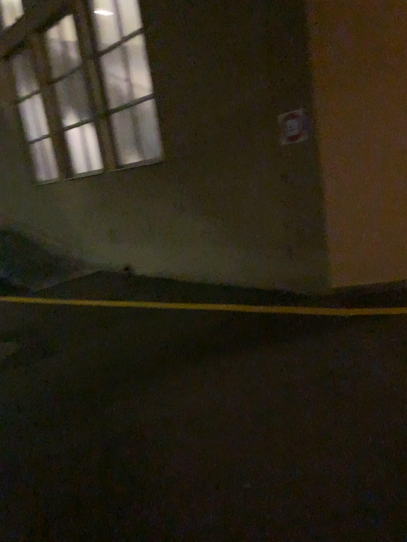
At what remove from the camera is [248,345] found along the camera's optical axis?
12.7 feet

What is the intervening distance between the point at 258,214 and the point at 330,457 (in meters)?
2.96

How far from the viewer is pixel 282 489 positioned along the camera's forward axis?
2117mm

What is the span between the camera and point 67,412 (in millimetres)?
3213

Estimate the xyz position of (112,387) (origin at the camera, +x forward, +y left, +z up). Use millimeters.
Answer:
(3510, 706, -960)

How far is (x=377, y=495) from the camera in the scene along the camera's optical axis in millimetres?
1979

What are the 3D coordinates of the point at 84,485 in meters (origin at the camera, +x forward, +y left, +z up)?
(2.40, 0.63, -1.18)

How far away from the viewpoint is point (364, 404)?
107 inches

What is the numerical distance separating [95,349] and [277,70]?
322cm

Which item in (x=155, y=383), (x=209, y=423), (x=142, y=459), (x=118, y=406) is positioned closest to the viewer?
(x=142, y=459)

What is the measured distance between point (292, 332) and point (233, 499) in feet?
6.74

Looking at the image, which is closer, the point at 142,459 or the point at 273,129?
the point at 142,459

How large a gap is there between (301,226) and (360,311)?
1.01 metres

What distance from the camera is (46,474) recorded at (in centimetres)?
254

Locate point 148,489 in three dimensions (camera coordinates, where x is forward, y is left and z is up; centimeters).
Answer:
(227, 27, -114)

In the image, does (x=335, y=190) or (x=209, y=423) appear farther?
(x=335, y=190)

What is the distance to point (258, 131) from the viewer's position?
4559mm

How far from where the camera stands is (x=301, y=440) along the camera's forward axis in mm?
2457

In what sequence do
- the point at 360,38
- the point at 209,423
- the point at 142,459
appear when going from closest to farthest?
the point at 142,459 < the point at 209,423 < the point at 360,38

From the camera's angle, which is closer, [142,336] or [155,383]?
[155,383]

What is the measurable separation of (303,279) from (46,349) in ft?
9.08

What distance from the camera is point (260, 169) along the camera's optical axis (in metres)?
4.66

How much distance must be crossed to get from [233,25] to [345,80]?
125 cm
